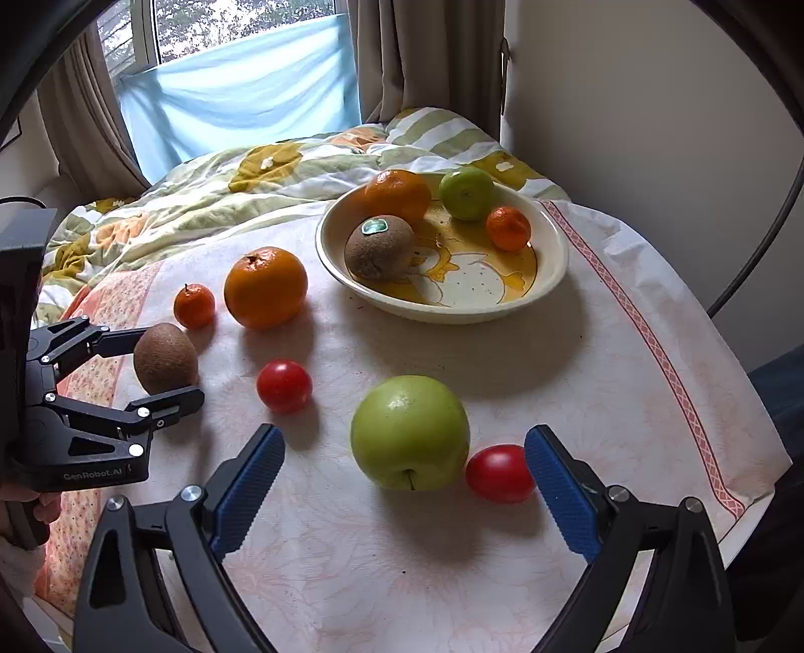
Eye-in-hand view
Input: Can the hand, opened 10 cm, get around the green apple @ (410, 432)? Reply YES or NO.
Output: YES
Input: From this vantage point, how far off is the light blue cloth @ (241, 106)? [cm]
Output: 93.3 cm
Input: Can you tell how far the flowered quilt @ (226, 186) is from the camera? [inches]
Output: 28.9 in
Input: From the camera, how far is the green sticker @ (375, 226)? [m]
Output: 0.203 m
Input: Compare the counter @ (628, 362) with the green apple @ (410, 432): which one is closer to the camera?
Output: The green apple
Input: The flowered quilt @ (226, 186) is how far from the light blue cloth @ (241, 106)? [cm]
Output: 65.4 cm
